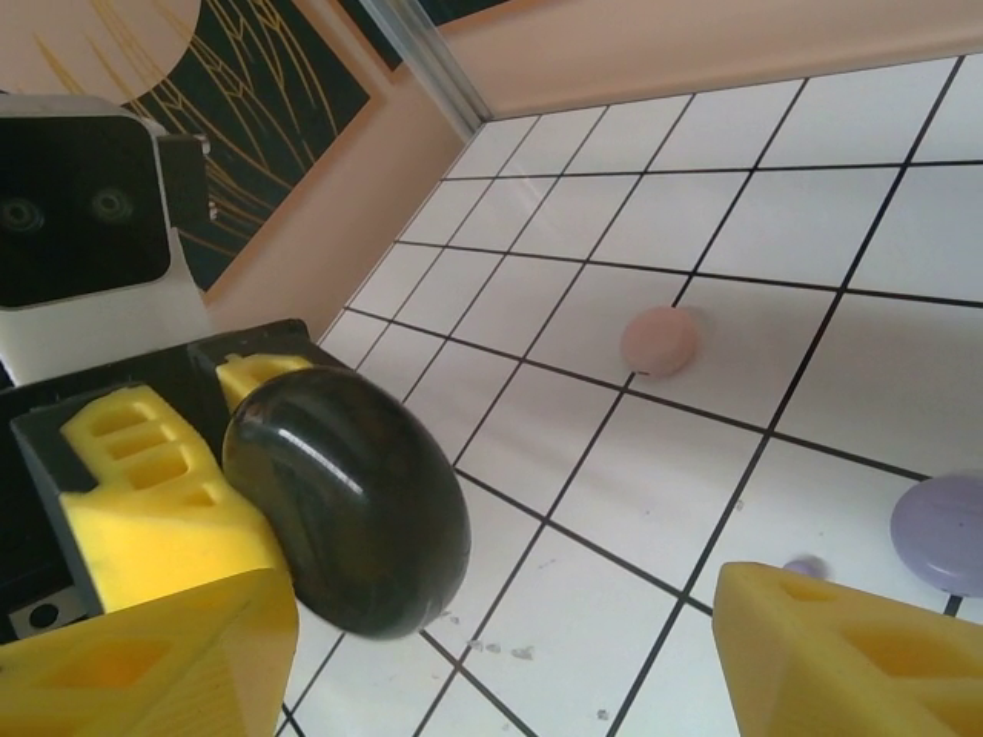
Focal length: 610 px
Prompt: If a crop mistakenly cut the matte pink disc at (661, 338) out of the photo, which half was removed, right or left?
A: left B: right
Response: B

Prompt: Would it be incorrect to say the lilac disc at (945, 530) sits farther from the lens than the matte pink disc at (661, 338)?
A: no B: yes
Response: B

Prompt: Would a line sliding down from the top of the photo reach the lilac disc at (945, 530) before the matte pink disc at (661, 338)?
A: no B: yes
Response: A

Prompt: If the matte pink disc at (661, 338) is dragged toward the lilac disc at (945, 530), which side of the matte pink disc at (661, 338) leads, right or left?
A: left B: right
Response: B

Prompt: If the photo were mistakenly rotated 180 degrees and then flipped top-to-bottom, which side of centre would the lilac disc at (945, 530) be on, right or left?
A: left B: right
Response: A

